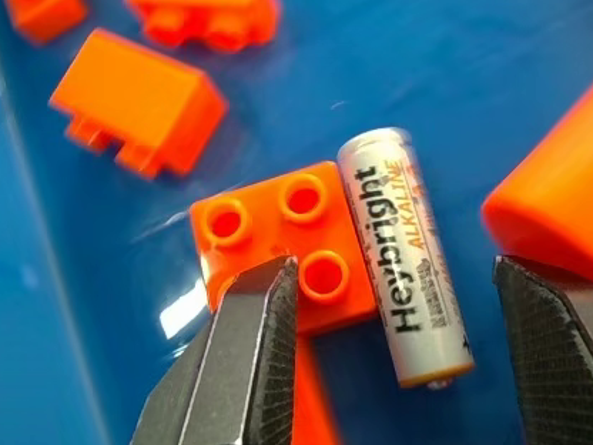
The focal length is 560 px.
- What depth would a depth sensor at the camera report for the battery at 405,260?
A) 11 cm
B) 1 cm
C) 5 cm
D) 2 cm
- A
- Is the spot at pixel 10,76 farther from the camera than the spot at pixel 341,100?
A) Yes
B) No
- A
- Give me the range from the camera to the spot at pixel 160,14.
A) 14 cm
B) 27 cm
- A
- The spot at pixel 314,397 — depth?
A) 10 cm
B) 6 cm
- A
